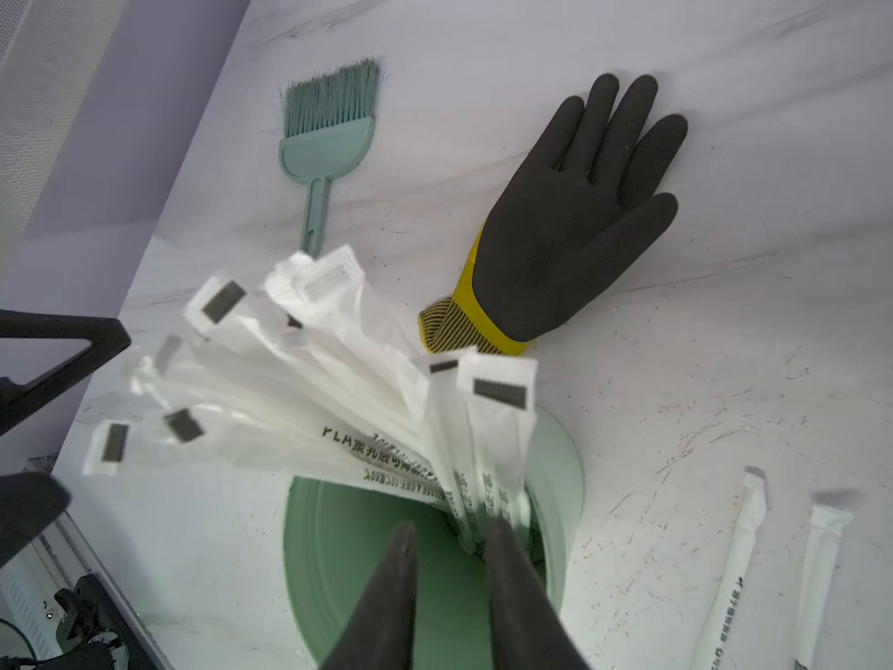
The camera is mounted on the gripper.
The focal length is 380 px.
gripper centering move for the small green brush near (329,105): 12.8 centimeters left, 10.6 centimeters up
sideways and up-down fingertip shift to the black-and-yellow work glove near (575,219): 8.7 centimeters right, 3.3 centimeters up
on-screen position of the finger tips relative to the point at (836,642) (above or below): above
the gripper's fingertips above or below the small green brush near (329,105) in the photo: below
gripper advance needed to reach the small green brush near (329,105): 38.8 centimeters
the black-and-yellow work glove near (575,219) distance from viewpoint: 26.3 centimeters
